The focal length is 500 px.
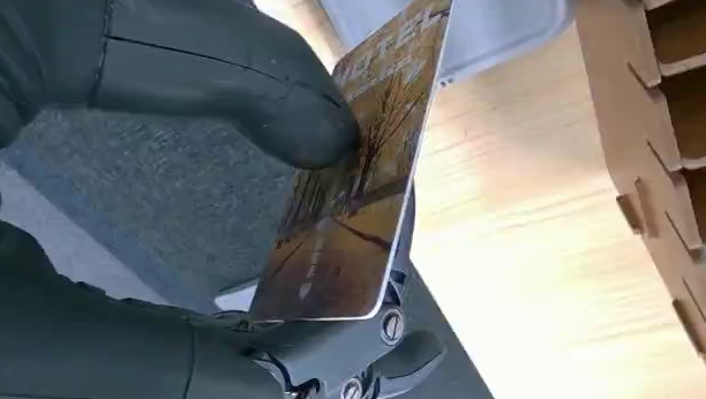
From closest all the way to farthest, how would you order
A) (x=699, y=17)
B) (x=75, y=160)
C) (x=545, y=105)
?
(x=699, y=17), (x=545, y=105), (x=75, y=160)

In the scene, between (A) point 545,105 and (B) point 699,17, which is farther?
(A) point 545,105

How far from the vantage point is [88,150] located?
1.236 meters

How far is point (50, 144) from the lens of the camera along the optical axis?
4.039 feet

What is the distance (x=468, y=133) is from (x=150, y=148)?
1.120 meters

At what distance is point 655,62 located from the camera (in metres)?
0.139

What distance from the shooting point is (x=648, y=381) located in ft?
1.272

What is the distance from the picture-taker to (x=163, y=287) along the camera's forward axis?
61.19 inches

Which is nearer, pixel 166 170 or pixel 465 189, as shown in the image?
pixel 465 189

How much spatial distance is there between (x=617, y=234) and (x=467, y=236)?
0.087 m

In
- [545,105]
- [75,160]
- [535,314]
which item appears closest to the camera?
[545,105]

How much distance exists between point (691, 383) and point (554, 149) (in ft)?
0.854

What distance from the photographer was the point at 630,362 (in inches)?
14.77

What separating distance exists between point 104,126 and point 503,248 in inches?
44.82

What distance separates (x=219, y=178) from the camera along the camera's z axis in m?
1.273

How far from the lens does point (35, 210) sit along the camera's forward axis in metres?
1.367

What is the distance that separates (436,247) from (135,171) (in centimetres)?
114.3

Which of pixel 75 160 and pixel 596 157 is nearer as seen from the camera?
pixel 596 157

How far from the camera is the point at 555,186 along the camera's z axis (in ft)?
0.916

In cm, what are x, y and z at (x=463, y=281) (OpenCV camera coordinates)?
(7.3, 5.5, 33.1)

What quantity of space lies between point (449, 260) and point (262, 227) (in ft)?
3.615

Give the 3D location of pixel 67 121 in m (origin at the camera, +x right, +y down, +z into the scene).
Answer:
(-0.691, -0.188, 1.188)

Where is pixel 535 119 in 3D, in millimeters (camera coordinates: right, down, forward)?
(92, -40, 254)
